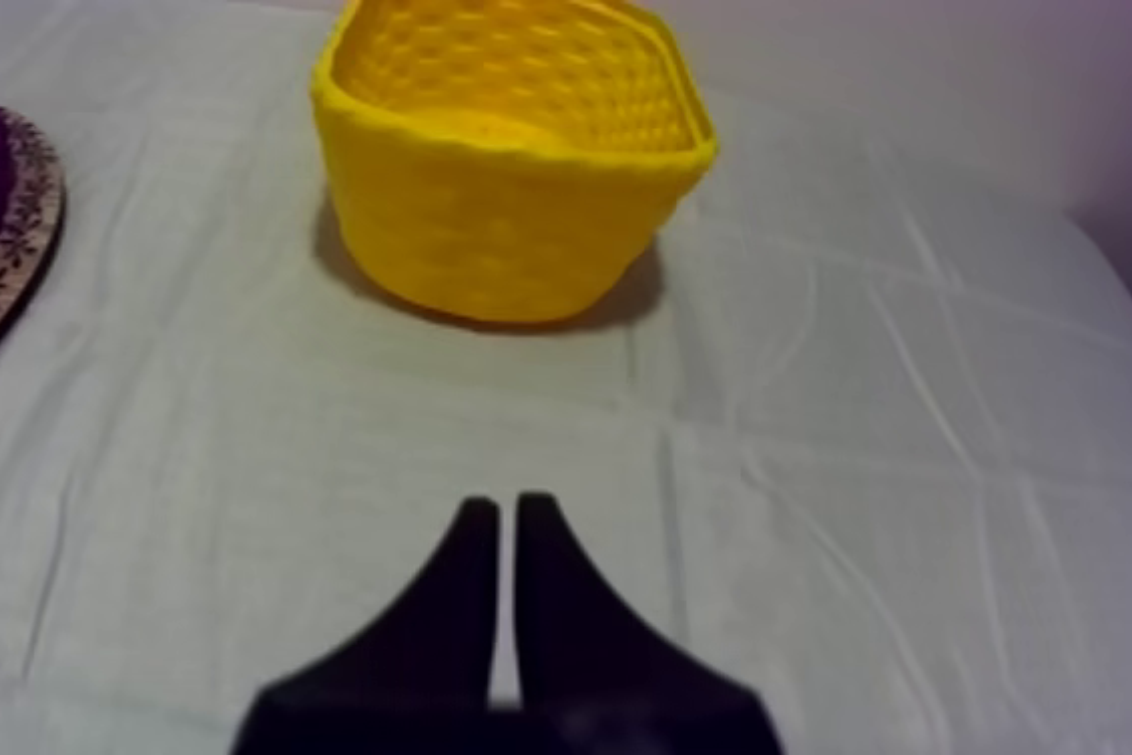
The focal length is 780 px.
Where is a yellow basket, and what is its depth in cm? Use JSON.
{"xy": [512, 205], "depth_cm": 30.4}
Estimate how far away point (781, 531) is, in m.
0.328
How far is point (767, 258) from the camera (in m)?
0.464
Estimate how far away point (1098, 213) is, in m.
0.679
